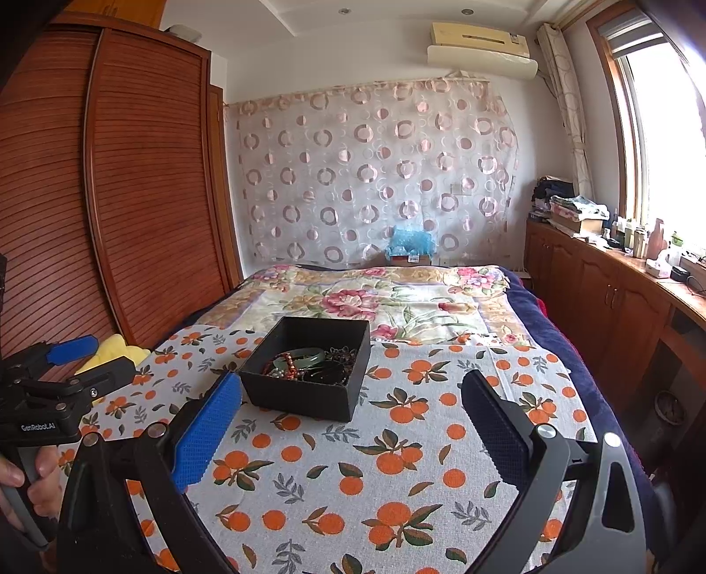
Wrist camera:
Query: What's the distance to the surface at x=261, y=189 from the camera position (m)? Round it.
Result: Roughly 2.07m from the viewpoint.
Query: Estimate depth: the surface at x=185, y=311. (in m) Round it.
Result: 1.07m.
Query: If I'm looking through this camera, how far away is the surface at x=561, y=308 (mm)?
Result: It's 1353mm away.
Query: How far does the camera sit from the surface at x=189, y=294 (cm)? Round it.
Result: Approximately 110cm.
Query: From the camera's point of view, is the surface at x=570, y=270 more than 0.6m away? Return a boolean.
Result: true
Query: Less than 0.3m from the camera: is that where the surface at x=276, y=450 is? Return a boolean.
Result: true
